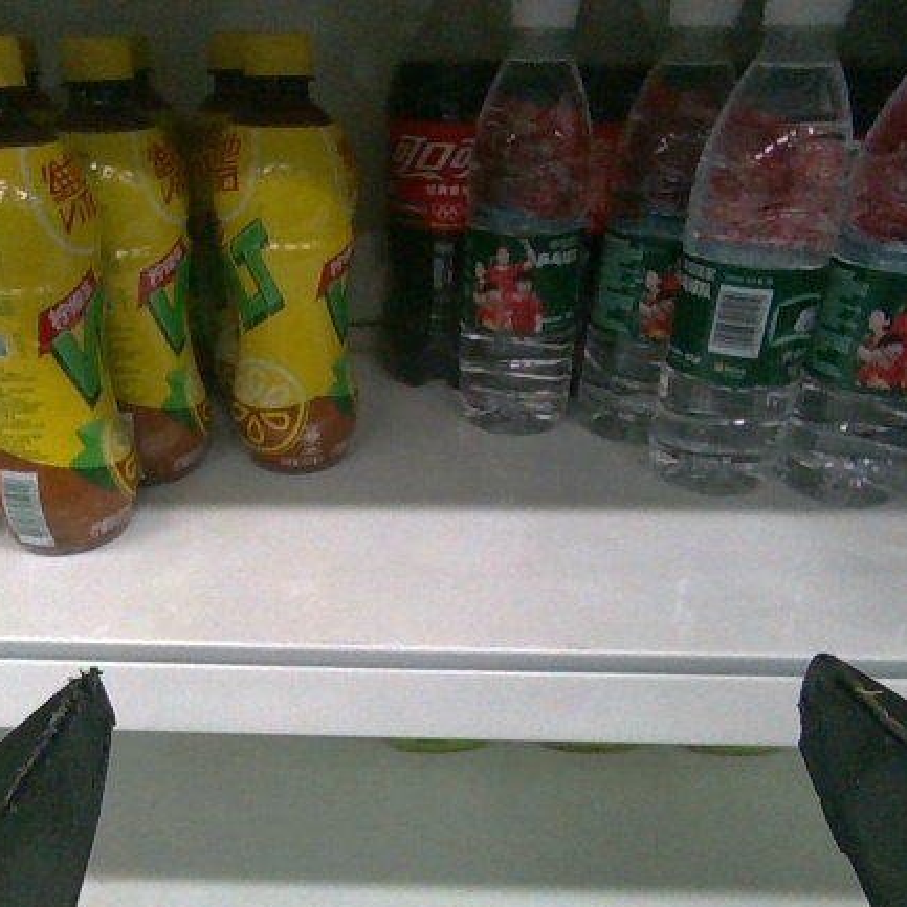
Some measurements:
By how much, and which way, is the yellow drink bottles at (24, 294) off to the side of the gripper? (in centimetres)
Left 13.7 cm.
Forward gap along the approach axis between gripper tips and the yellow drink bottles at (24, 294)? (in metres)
About 0.239 m.
